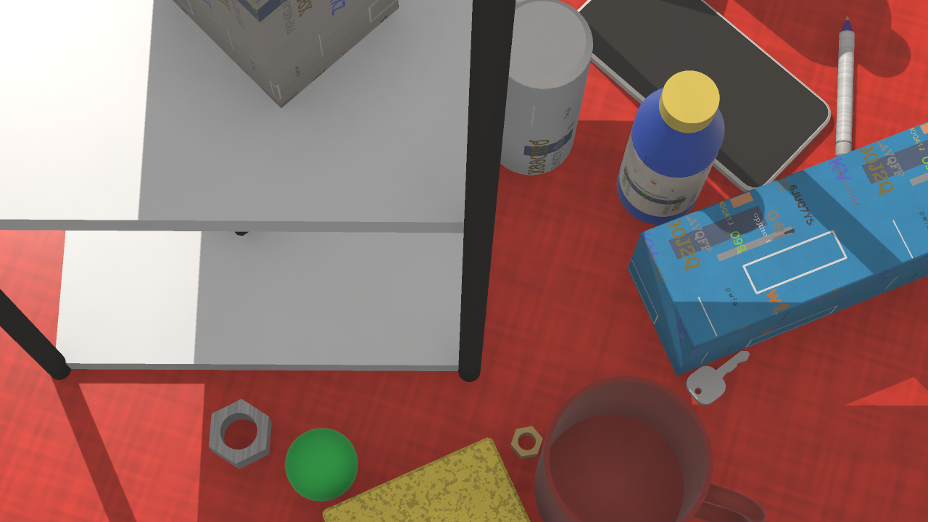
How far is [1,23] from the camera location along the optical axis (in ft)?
2.216

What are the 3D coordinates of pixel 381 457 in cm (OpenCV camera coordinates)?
(-4.7, 11.2, 88.3)

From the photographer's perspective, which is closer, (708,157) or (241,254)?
(708,157)

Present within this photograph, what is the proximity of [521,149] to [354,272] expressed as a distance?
120 mm

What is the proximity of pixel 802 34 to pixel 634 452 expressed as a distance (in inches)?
11.34

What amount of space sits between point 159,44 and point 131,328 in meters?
0.261

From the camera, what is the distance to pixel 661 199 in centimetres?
88.6

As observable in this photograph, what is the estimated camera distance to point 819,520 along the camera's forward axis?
87.5 cm

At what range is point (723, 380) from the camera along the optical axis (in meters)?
0.896

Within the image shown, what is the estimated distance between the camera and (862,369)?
90.3 centimetres

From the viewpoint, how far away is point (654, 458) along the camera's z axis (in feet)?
2.891

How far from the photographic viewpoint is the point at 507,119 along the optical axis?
86.8 cm

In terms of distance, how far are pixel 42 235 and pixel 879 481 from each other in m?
0.508

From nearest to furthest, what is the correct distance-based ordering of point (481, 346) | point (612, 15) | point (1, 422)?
1. point (481, 346)
2. point (1, 422)
3. point (612, 15)

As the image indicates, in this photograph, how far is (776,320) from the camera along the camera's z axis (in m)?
0.859

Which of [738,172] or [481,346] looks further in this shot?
[738,172]

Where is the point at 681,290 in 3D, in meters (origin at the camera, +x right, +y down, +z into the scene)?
(0.118, 0.016, 0.845)
